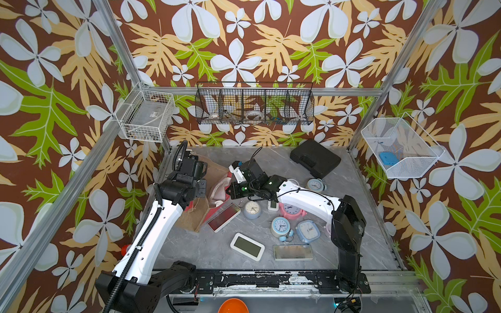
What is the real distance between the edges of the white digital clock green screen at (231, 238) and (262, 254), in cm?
14.2
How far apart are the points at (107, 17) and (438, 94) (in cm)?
122.9
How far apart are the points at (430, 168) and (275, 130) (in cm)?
72.4
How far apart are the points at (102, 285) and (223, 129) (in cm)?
92.4
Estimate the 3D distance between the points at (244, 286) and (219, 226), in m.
0.26
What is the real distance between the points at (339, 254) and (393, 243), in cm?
51.4
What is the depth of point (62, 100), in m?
0.55
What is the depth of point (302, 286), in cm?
76.0
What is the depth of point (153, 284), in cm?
47.1
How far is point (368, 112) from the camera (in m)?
1.05
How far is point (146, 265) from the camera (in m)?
0.40
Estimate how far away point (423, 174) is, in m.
0.73
